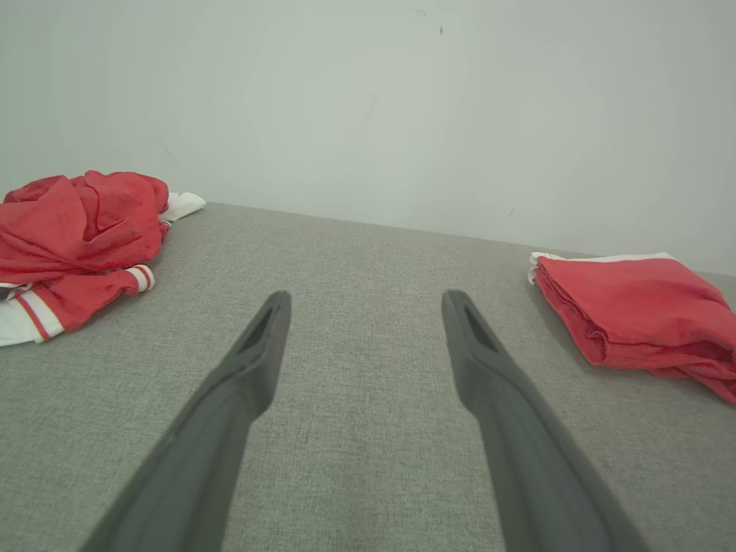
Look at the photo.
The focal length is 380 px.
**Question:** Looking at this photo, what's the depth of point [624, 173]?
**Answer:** 24.9 inches.

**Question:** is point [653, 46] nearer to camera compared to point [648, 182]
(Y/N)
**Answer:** Y.

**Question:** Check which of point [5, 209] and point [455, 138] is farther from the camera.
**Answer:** Point [455, 138].

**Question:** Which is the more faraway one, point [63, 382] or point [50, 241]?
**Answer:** Point [50, 241].

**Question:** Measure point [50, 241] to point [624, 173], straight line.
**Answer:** 30.3 inches.

